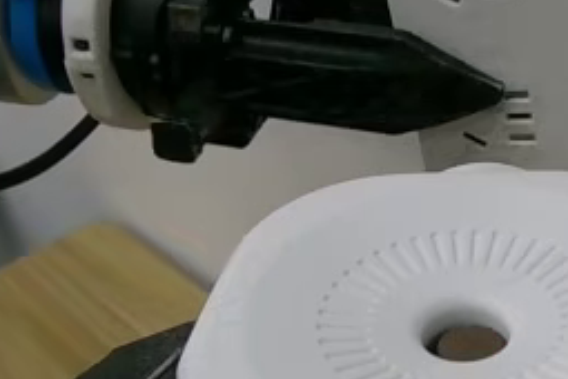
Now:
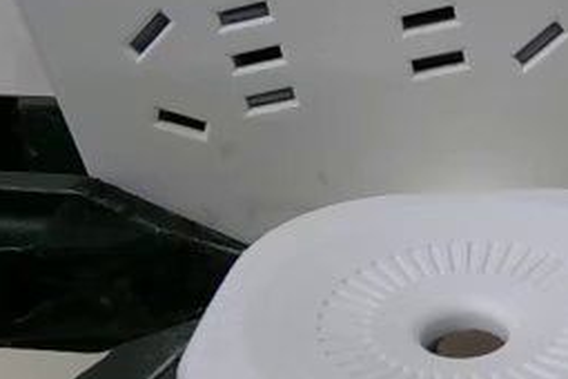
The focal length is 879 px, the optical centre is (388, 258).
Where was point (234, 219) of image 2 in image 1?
[463, 49]
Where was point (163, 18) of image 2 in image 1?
out of view
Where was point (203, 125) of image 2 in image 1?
out of view
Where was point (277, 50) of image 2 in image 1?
out of view
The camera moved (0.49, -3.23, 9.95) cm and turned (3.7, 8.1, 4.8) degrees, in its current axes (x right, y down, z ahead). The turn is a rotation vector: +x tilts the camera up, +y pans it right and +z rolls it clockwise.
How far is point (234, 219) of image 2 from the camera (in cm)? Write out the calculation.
Same point in image 1: (463, 49)
Lens distortion: small
Without the rotation = (463, 49) rotated by (-3.7, -8.1, -4.8) degrees = (323, 108)
Shift in y = 108 - 219 = -111 px
Pixels from centre = 108 - 258 = -150 px
Depth = (focal length × move down - pixels from centre × move ahead) / shift = (879 × (-3.23) - (-150) × 9.95) / (-111) = (-2839.17 - (-1492.5)) / (-111) = -1346.67 / (-111) = 12.1 cm
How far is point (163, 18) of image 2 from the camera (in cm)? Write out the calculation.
Same point in image 1: out of view, so can't triangulate
Depth by eye ≈ 10.7 cm
